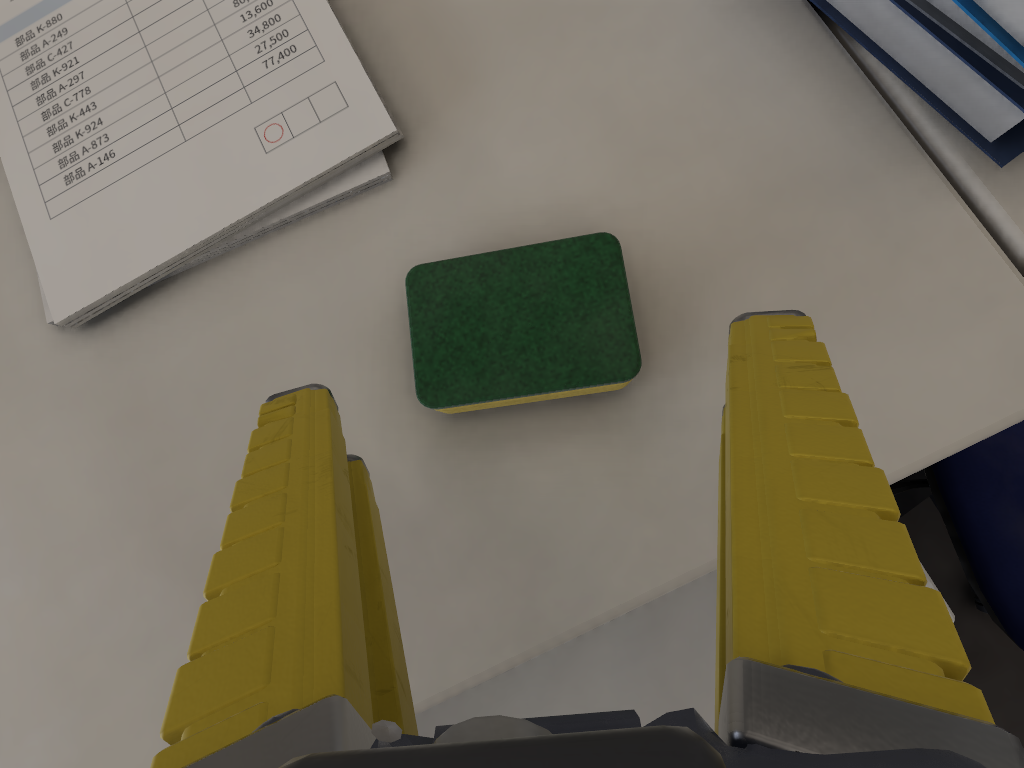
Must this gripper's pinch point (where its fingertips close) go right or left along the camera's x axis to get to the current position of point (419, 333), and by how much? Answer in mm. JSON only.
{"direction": "left", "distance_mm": 46}

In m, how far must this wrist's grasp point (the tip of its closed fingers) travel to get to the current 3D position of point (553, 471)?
0.069

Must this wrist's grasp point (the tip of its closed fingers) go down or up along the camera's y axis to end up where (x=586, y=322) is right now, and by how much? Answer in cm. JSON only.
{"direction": "up", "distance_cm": 3.2}

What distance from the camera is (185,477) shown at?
226mm

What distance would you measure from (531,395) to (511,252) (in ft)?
0.204

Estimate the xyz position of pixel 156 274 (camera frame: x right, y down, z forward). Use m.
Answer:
(-0.190, -0.059, 0.234)

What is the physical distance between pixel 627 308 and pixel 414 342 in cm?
9.0

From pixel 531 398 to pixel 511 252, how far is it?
0.064m

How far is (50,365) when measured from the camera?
24.5cm

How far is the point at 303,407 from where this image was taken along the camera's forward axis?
0.127m

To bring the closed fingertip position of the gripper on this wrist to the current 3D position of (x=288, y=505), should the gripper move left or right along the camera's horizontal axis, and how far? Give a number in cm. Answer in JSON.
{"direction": "left", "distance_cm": 5.3}

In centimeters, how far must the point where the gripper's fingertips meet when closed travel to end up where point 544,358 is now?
3.9

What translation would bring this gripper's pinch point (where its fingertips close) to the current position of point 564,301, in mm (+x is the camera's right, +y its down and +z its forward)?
(16, -42, 36)

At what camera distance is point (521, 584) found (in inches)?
7.85

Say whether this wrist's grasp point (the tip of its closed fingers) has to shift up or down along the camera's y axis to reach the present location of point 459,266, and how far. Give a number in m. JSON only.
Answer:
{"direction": "up", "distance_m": 0.058}

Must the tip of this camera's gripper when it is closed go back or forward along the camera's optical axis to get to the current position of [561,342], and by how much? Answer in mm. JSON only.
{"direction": "forward", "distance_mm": 34}

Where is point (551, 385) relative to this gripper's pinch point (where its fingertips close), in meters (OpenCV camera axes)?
(0.010, -0.007, 0.032)

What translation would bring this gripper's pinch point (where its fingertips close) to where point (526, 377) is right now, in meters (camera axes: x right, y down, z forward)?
(0.000, -0.010, 0.034)

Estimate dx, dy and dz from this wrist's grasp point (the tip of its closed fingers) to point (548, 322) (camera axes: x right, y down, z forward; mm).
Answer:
(9, -33, 36)

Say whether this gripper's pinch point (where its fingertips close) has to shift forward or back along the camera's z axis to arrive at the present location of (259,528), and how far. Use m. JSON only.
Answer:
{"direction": "back", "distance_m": 0.060}
